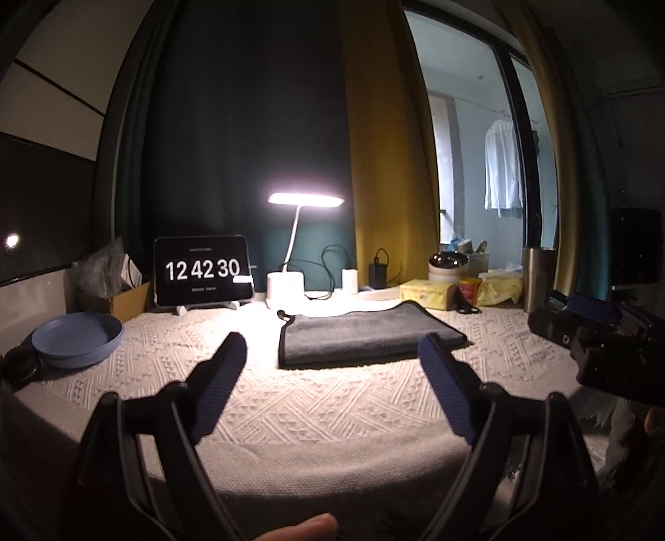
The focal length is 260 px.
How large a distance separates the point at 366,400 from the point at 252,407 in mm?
126

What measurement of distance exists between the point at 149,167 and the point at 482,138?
9.056ft

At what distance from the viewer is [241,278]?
2.028 ft

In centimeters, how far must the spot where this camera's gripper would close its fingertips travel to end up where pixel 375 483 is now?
13.4

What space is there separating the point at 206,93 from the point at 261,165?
304 mm

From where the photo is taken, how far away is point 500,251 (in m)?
2.215

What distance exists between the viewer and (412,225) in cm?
69.9

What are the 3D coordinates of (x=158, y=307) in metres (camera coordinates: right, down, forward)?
(-0.400, 0.088, 0.488)

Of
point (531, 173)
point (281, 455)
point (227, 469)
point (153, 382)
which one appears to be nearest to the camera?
point (227, 469)

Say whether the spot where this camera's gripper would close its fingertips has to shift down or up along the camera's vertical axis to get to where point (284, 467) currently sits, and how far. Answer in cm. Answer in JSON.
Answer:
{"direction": "down", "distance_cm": 12.6}

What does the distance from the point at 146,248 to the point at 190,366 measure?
480mm

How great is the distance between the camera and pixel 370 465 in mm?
161

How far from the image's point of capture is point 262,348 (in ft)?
1.271

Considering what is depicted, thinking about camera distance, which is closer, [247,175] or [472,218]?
[247,175]

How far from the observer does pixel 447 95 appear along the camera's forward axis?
2091mm

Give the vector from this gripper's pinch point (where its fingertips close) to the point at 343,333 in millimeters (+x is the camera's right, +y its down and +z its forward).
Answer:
(22, 73, 287)

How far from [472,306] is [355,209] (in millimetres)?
410

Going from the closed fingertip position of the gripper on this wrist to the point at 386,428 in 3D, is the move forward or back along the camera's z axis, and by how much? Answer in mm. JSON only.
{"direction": "forward", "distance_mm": 78}

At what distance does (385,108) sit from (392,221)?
1.120ft

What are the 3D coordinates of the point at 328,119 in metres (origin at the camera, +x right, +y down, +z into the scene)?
(-0.006, -0.419, 0.624)

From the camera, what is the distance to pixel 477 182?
2169 mm

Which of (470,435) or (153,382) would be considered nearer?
(470,435)

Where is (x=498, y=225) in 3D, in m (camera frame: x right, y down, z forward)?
(1.708, -0.447, 2.155)

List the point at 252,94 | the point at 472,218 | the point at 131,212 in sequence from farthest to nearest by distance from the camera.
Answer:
the point at 472,218
the point at 252,94
the point at 131,212

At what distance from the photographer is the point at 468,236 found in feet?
7.657

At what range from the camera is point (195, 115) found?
0.553 metres
